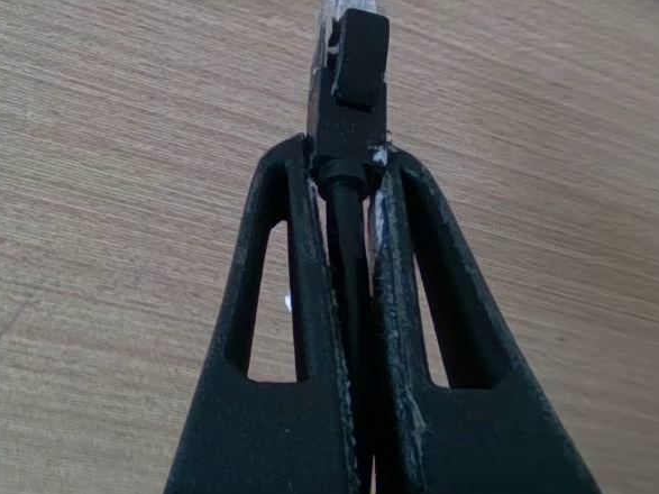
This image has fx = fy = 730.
Operator: Using depth, how far is the point at (552,451) from the point at (57,415)? Write numbers in words.
Robot: Four inches.
Operator: What distance is the point at (45,90) from the camera at? Write numbers in words.
Robot: Six inches.
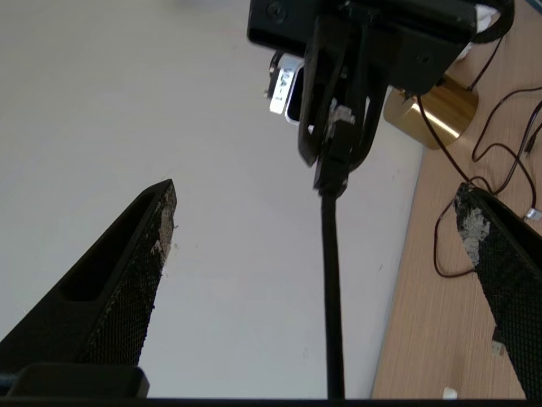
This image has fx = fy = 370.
Operator: Using depth, how far is the point at (490,373) from the point at (168,349)? Write numbers in words.
Robot: Fourteen inches.
Operator: What distance is the point at (75,232) from the camera at? Write numbers in words.
Robot: Seventeen inches.
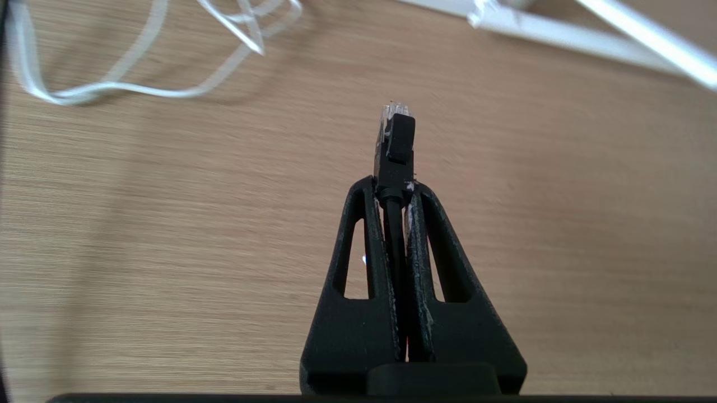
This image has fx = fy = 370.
Operator: Using depth, how far is the point at (325,51) from the point at (490,355)? Write numbers in words.
Robot: Seven inches.
Operator: What distance is the point at (490,355) from the camera at? Write numbers in words.
Robot: Three inches.
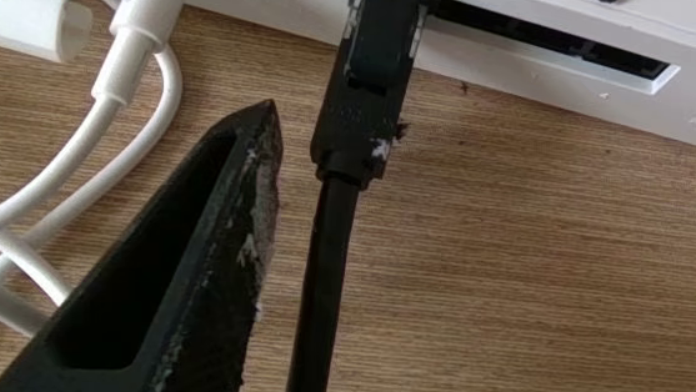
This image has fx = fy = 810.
Operator: Using depth, how far is the point at (525,18) from the point at (381,311)? Write numbers in words.
Robot: Two inches.
Operator: What distance is the point at (218,48) from the camera at? Write numbers in words.
Robot: Six inches.
